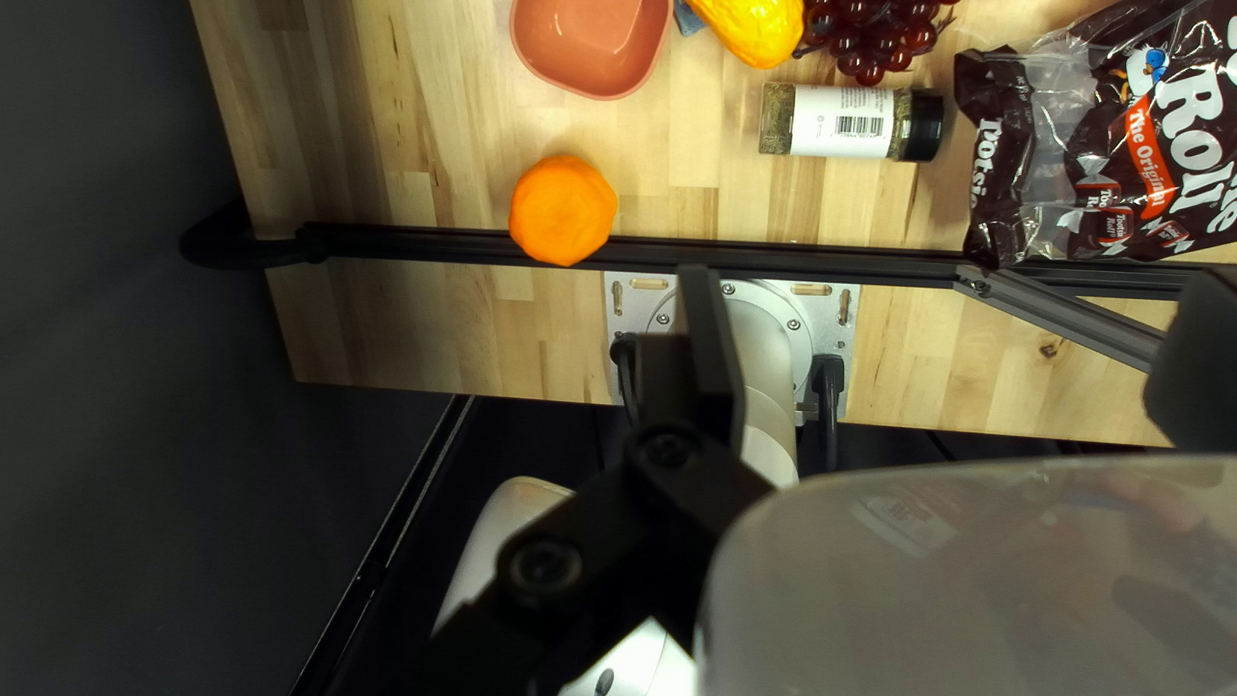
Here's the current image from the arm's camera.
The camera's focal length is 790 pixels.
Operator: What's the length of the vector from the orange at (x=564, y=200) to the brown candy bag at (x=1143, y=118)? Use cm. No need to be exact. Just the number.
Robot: 34
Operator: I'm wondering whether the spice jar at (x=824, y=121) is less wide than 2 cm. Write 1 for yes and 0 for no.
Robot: 0
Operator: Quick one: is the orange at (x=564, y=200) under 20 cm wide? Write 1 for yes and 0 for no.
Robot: 1
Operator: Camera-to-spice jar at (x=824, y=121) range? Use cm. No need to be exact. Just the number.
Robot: 47
